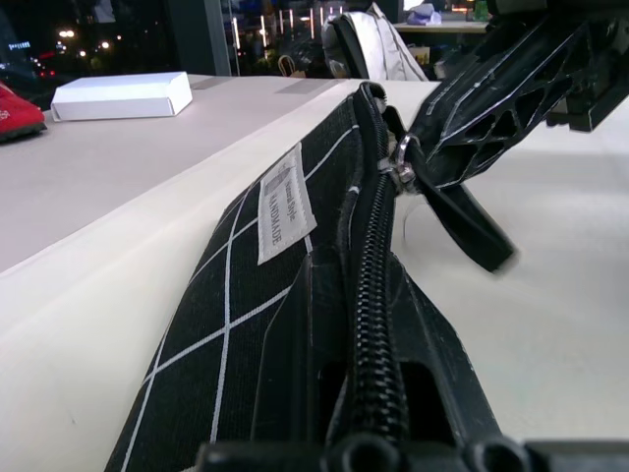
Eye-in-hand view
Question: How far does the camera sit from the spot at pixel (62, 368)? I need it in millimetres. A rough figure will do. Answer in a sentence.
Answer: It's 156 millimeters away.

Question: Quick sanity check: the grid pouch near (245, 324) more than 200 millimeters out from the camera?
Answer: No

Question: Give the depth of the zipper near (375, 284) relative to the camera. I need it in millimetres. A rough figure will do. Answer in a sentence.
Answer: That's 70 millimeters.

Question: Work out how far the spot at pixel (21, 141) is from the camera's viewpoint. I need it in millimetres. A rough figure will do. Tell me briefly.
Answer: Somewhere near 446 millimeters.

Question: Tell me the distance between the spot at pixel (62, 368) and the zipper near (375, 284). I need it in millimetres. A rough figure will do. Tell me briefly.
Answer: About 151 millimeters.

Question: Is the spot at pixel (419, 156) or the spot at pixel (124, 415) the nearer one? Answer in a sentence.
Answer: It looks like the spot at pixel (419, 156) is nearer.

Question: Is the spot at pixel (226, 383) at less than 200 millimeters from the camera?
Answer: Yes

